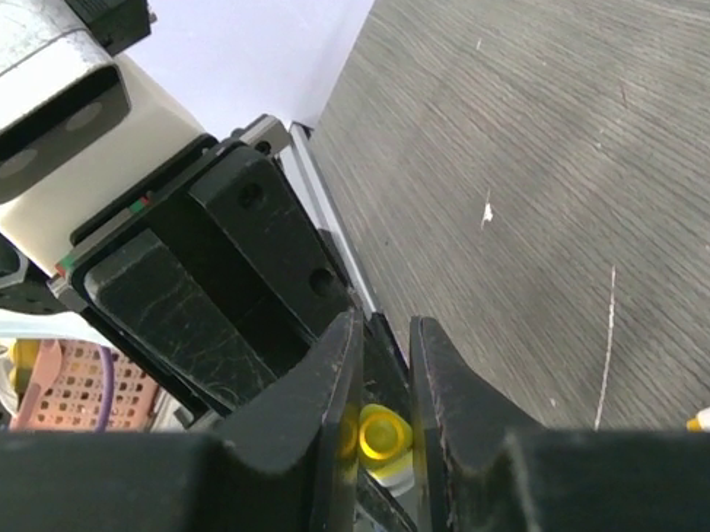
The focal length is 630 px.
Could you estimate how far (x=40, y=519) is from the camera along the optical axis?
0.107ft

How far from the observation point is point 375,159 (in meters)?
0.479

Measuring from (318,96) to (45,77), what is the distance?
544 mm

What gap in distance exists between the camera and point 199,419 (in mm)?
191

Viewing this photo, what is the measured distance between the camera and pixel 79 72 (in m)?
0.142

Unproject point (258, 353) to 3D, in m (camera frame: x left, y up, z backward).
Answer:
(0.028, -0.026, -0.188)

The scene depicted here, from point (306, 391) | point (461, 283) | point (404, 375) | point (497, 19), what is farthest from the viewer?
point (497, 19)

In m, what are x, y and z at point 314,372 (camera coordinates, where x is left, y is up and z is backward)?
(0.007, -0.018, -0.105)

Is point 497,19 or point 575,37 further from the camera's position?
point 497,19

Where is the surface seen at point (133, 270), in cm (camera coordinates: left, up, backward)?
(5.7, -0.1, -16.8)

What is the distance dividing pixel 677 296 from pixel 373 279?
23.6cm

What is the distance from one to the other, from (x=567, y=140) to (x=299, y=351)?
0.171 metres

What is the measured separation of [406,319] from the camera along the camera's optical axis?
14.86 inches

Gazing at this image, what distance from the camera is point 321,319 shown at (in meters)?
0.190

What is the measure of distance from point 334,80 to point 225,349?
52.8 centimetres

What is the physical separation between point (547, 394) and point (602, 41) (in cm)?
16.3

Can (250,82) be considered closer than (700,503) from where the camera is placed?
No

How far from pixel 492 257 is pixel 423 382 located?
226 millimetres

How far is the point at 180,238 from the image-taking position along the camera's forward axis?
7.08 inches

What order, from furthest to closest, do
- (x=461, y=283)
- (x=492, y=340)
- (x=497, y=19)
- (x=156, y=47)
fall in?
1. (x=156, y=47)
2. (x=497, y=19)
3. (x=461, y=283)
4. (x=492, y=340)

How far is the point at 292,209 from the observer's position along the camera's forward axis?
0.606ft

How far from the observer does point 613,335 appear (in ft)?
0.774

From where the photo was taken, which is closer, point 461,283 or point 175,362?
point 175,362
